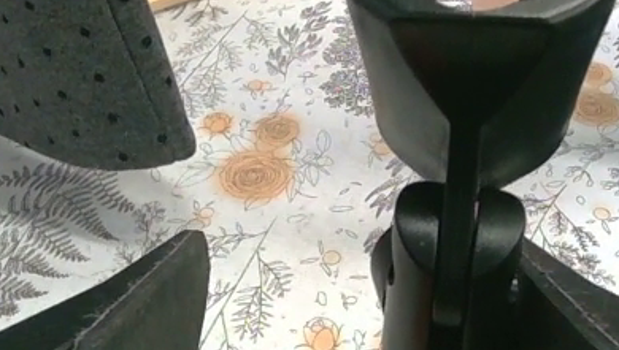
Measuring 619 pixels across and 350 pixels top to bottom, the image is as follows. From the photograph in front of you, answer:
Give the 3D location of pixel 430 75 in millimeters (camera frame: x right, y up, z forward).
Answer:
(16, 14, 91)

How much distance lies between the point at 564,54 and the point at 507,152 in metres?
0.019

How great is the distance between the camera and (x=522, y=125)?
0.099m

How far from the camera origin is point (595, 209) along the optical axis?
0.362 metres

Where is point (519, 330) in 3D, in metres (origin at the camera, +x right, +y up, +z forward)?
(0.038, -0.028, 0.121)

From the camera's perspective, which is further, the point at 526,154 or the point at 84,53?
the point at 84,53

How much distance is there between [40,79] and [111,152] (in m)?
0.044

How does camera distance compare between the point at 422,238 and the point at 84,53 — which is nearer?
the point at 422,238

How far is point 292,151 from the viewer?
41.2 centimetres

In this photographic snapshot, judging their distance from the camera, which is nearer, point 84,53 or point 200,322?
point 200,322

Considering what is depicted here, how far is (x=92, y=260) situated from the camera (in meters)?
0.358

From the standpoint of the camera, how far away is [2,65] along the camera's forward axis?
1.056ft

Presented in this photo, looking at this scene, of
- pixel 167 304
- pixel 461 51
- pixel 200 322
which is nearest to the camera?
pixel 461 51

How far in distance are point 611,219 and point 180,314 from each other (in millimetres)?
295

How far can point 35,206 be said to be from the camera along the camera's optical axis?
0.389m

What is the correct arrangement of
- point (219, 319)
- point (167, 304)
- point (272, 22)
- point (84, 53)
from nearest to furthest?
point (167, 304) < point (84, 53) < point (219, 319) < point (272, 22)

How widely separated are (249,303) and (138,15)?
0.465 feet

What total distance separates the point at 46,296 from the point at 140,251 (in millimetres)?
48

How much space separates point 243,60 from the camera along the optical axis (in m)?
0.486

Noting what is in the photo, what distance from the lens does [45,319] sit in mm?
97

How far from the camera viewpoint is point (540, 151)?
0.107 m

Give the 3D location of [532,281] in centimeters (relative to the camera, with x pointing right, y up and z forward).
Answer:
(3.8, -1.8, 11.3)

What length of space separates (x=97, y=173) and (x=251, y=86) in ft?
0.383
